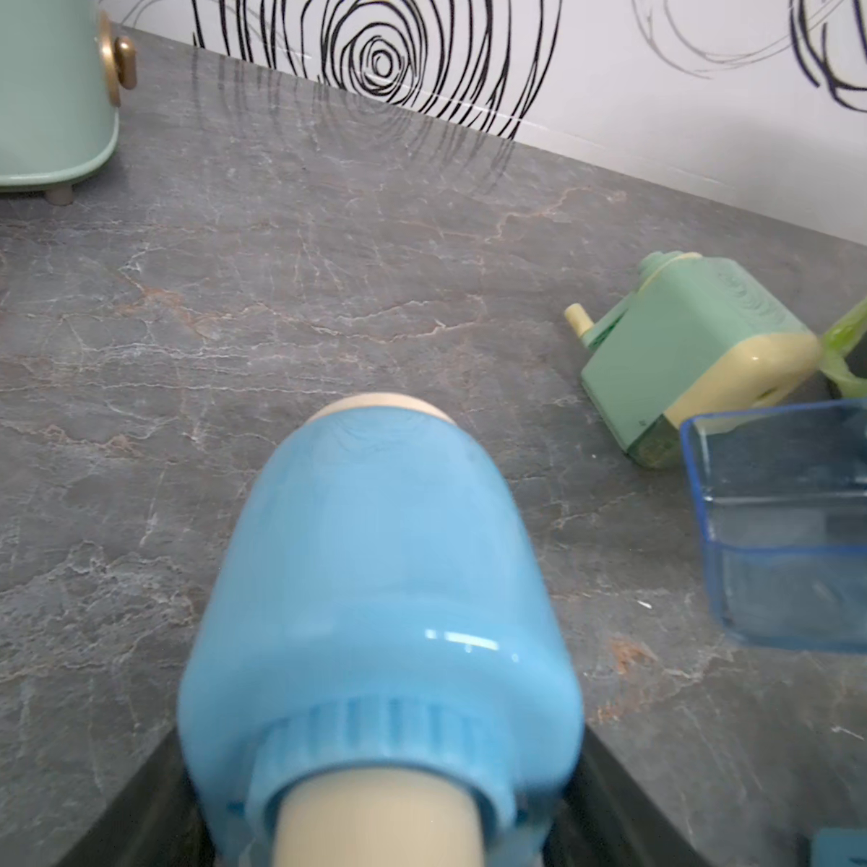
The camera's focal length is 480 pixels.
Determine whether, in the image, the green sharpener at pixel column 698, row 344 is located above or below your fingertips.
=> Above.
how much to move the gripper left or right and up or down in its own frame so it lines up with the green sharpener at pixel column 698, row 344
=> 13.8cm to the right, 2.8cm up.
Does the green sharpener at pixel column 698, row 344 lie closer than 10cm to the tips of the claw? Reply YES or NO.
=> NO.
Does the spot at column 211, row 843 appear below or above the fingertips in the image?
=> Below.
